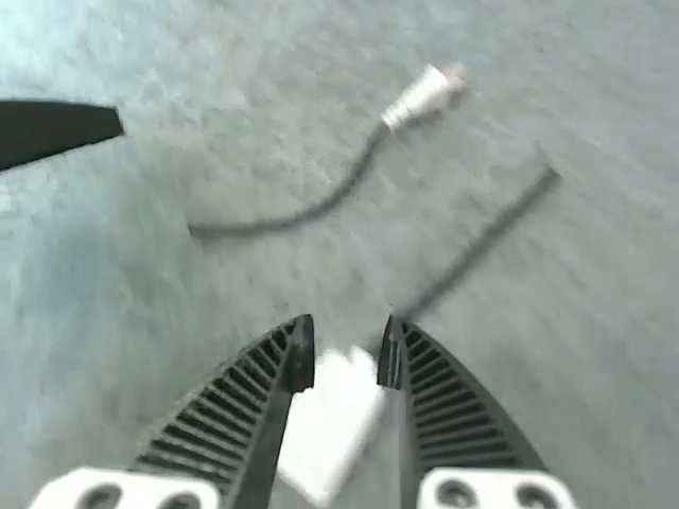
The surface at (161, 363) appears at a camera distance of 232 millimeters.
By my estimate, the socket at (332, 423) is 207 millimeters from the camera.
The surface at (323, 159) appears at a camera distance of 270 millimeters.
The depth of the surface at (475, 38) is 292 millimeters.
Along the camera's viewing axis, the surface at (359, 311) is 235 millimeters out.
The distance from the camera to the surface at (243, 257) is 251 millimeters.
